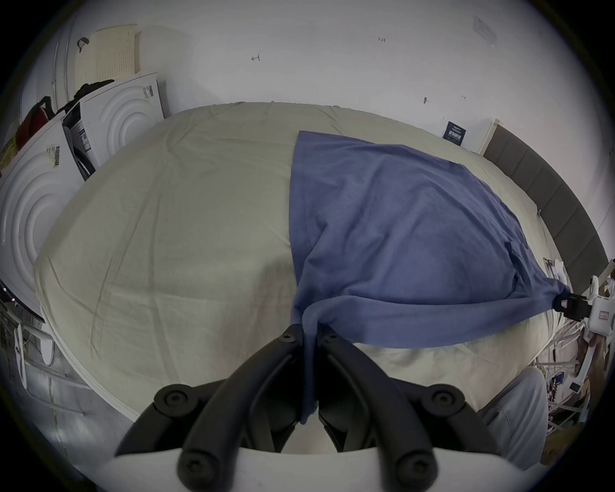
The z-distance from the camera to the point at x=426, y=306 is 6 inches.
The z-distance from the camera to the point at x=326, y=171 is 11 inches.
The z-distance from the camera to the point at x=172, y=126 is 18 inches.
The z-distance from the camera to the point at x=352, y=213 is 9 inches.
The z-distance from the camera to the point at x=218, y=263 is 7 inches.
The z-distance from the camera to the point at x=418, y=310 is 6 inches.
